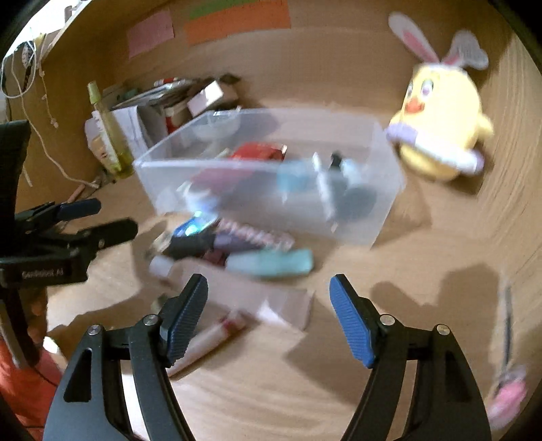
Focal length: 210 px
<question>Relative to the camera, is the spot at (425, 210) farther off than the spot at (254, 344)?</question>
<answer>Yep</answer>
<question>How far is the spot at (294, 101) away from the spot at (153, 222)? Tell me briefly.</question>
<answer>Approximately 318 millimetres.</answer>
<question>Please estimate how far the spot at (328, 347) lies from the spot at (425, 210). Tell me briefly.</question>
<answer>Estimated: 199 millimetres.</answer>
